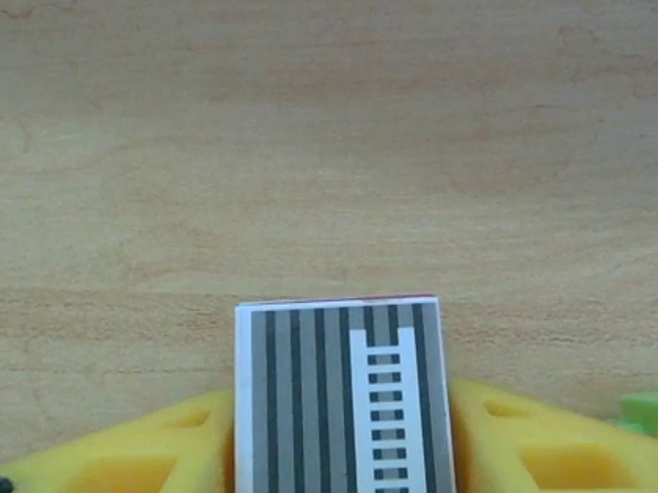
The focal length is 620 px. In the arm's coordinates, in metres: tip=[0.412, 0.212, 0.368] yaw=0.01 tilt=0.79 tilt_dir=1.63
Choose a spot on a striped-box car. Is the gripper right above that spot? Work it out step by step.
Striped-box car: pixel (343, 402)
Going straight down, the gripper lands at: (346, 411)
Offset right in the image ~ 0.001 m
Offset up in the image ~ 0.002 m
Image right, in the arm's axes = (cos(yaw), sin(yaw)) = (cos(0.01), sin(0.01)) = (1.000, 0.010)
Image up, in the arm's axes = (-sin(yaw), cos(yaw)) = (-0.010, 1.000)
Move = offset right * image right + offset up * image up = 0.001 * (1.000, 0.010) + 0.002 * (-0.010, 1.000) = (0.001, 0.002) m
New position = tip + move = (0.412, 0.212) + (0.001, 0.002) = (0.413, 0.214) m
Length of the move = sqrt(0.001**2 + 0.002**2) = 0.002 m
Lined up (within 0.02 m)? 0.002 < 0.02, so yes
